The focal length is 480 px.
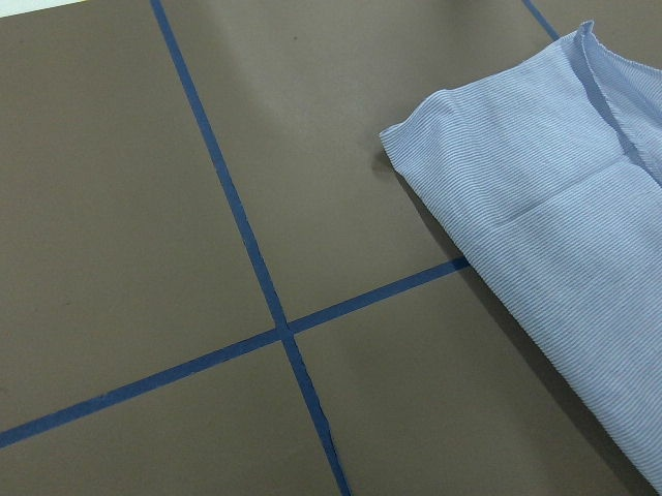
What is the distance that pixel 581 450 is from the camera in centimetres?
34.9

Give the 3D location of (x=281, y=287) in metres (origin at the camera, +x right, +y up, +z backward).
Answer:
(-0.039, -0.029, -0.378)

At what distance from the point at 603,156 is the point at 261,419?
0.39 meters

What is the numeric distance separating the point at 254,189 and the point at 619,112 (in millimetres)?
365

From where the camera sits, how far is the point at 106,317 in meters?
0.36

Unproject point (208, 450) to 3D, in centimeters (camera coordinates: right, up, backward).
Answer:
(-8.3, -13.5, -32.6)

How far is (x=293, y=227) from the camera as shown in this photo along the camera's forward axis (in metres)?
0.40

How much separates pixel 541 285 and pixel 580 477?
14.1 cm

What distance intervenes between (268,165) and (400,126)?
126 mm

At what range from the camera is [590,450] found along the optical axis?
349 mm

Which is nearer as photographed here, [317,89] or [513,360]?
[513,360]

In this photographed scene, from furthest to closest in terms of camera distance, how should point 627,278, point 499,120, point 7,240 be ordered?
point 499,120 > point 627,278 > point 7,240

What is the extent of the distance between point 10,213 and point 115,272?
101 millimetres

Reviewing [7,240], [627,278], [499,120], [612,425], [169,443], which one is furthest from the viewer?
[499,120]

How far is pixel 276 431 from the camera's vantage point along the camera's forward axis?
33.4 centimetres

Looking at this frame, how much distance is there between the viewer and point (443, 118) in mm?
441

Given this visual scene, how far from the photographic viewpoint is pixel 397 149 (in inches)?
17.10

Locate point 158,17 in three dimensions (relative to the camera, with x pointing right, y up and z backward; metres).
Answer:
(-0.175, 0.237, -0.486)

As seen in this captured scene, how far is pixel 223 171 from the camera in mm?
417

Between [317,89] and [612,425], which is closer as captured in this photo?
[612,425]

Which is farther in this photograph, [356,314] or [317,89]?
[317,89]

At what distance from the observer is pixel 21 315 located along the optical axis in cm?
35.1

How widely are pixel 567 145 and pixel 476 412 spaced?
0.883 ft
